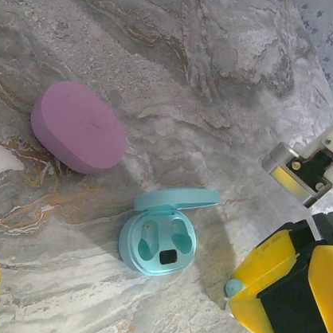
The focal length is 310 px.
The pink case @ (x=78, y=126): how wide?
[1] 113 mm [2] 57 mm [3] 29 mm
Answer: 2
